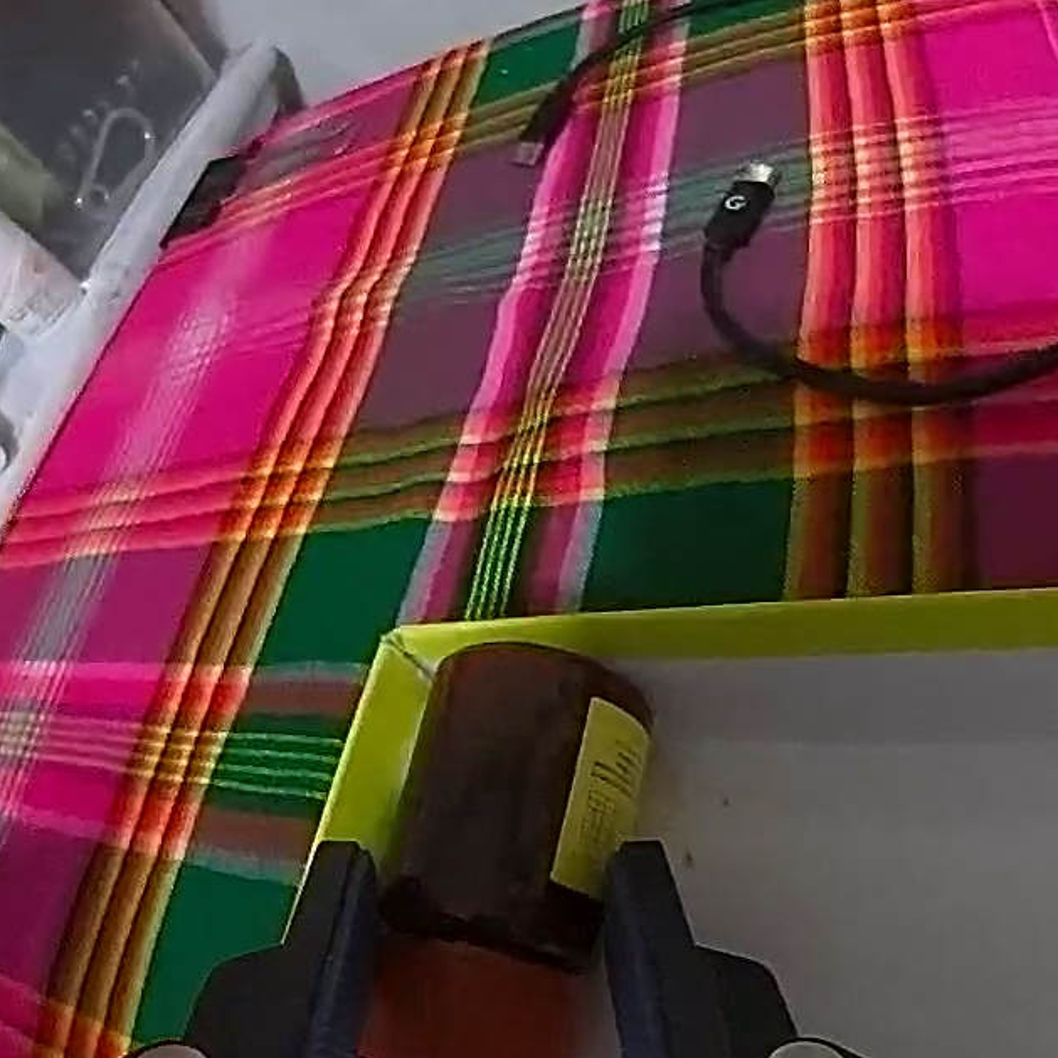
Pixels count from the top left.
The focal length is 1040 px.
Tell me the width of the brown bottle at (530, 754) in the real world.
3.0 centimeters
